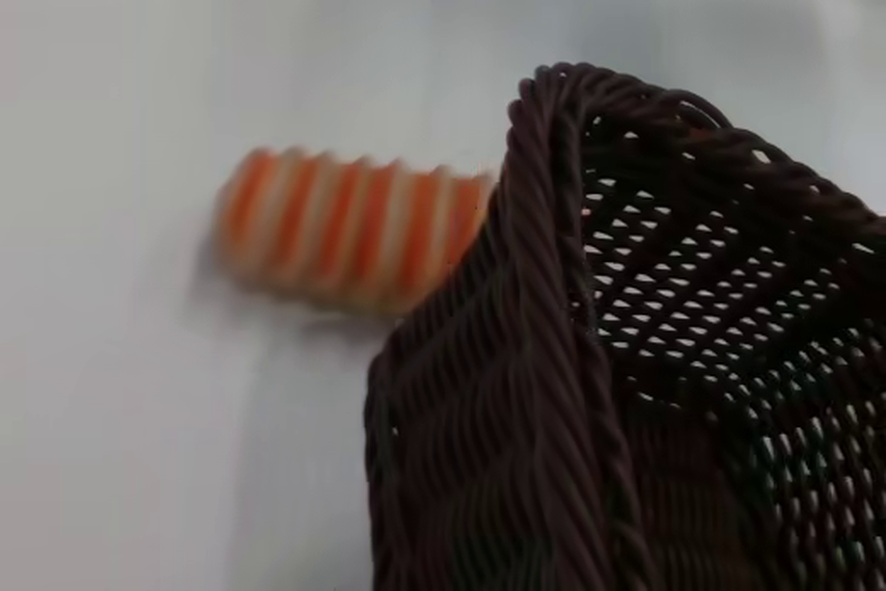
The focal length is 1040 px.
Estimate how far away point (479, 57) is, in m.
0.552
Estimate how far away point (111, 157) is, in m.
0.491
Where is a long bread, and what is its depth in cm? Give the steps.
Pixel: (350, 223)
Edge pixels: (339, 309), (358, 158)
Span in the image = √((358 - 339)² + (309 - 158)²) = 152 px
Real span ≈ 6.8 cm
Depth = focal length × real span / span in the image = 1040 × 6.8 / 152 = 46.5 cm
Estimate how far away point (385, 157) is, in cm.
51.0
